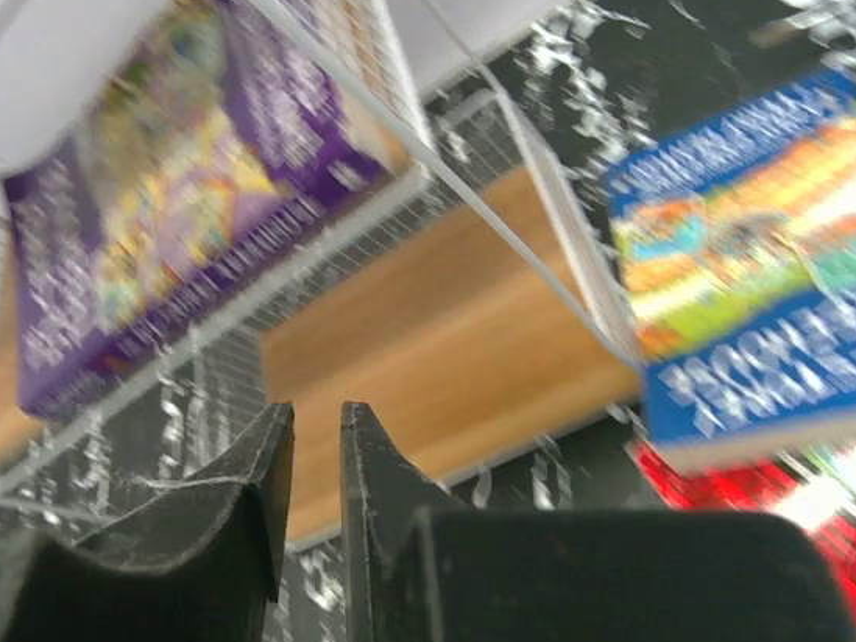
How far should you strafe to line up with the book seen at (811, 345)?
(a) 8.7 inches to the right (b) 8.7 inches to the left
=> a
how much further does the gripper need to advance to be level with the book seen at (811, 345)
(a) 1.9 inches (b) 2.8 inches (c) 6.3 inches (d) 4.2 inches
=> d
